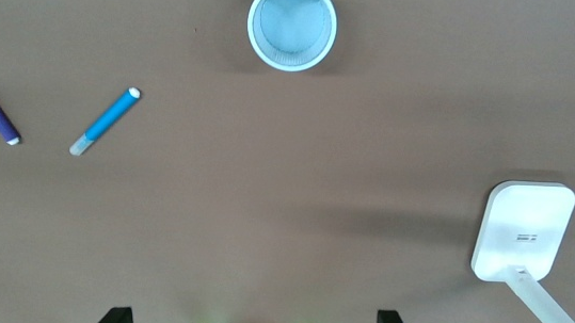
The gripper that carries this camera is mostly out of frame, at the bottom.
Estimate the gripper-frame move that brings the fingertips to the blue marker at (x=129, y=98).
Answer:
7.5 inches left, 4.2 inches up, 15.3 inches forward
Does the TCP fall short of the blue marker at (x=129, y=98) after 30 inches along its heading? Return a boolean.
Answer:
false
